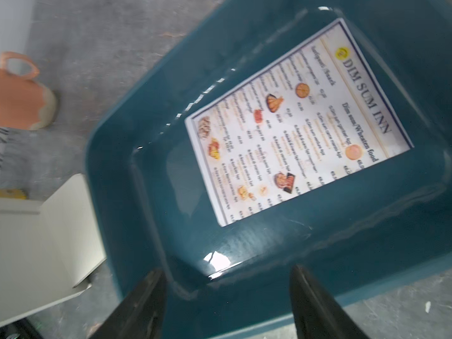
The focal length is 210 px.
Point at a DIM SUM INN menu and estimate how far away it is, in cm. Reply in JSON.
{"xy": [305, 125], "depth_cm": 22.3}
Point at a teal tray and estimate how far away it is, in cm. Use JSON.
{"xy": [419, 214], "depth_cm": 18.1}
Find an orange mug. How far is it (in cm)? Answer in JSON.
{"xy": [7, 100], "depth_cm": 34.5}
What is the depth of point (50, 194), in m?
0.41
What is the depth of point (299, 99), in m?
0.23
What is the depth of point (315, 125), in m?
0.22
